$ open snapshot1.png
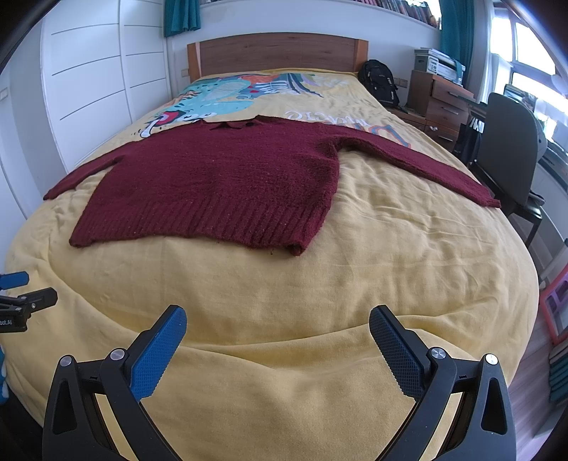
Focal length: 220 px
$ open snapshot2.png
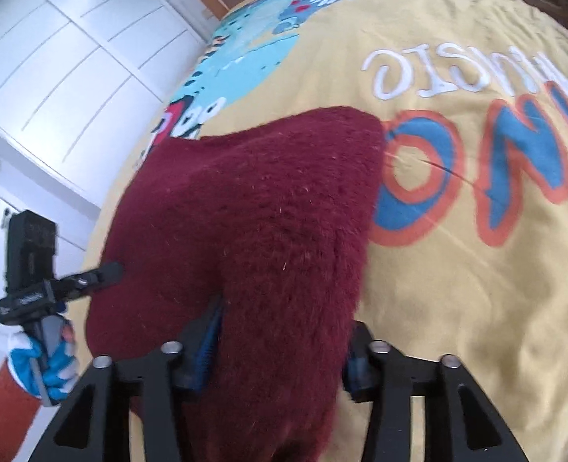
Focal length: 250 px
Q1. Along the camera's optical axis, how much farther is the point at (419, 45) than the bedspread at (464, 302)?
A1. Roughly 99 mm

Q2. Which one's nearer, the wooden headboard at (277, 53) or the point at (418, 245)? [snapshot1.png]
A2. The point at (418, 245)

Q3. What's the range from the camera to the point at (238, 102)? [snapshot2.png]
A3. Roughly 339 mm

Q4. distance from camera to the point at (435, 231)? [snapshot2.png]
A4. Roughly 126 mm

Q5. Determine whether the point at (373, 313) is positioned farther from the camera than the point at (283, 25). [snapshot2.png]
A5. No

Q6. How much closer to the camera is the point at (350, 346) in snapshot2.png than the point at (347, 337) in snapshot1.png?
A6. 83 mm

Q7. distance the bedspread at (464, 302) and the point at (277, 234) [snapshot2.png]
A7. Roughly 106 mm

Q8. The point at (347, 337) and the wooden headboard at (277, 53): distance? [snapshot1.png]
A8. Roughly 2034 mm

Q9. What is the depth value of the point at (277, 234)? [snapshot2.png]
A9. Roughly 102 mm

